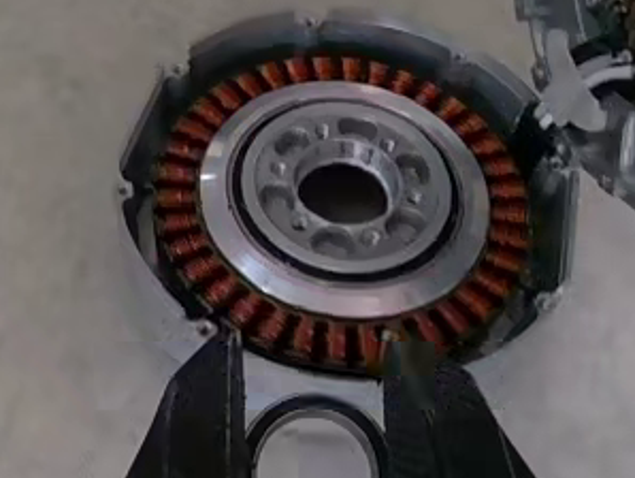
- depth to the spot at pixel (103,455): 6.0 inches
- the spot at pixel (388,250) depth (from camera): 6.4 inches
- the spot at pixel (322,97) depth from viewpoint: 7.0 inches
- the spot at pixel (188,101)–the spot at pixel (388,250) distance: 2.1 inches
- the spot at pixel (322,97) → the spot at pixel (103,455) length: 3.3 inches
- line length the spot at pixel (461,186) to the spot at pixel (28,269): 3.5 inches
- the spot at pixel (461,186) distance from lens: 6.7 inches
